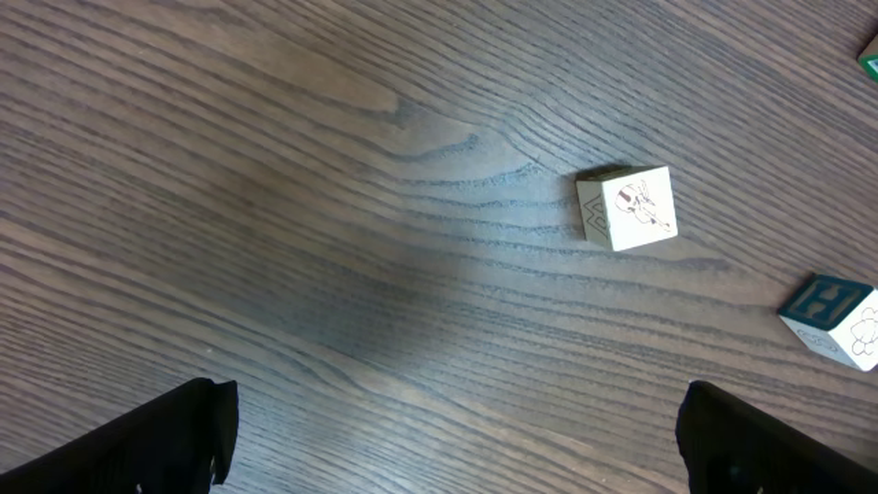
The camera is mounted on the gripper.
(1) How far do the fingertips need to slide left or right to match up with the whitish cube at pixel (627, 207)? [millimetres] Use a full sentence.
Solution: The TCP must translate sideways to align with the whitish cube at pixel (627, 207), by 80 millimetres to the right.
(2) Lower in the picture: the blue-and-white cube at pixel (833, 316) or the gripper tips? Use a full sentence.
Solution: In the picture, the gripper tips appear lower than the blue-and-white cube at pixel (833, 316).
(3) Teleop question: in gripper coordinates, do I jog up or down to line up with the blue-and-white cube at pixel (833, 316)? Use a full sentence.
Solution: To aim directly at the blue-and-white cube at pixel (833, 316), the end effector must shift, in its own frame, down.
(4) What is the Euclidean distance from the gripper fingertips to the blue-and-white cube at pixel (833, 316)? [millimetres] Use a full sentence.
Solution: Measured from the fingertips, the blue-and-white cube at pixel (833, 316) is 223 millimetres away.
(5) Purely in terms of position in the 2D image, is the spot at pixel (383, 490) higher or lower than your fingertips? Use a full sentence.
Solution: In the 2D image, the spot at pixel (383, 490) appears lower than the fingertips.
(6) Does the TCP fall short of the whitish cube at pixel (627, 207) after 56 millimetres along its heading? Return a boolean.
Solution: true
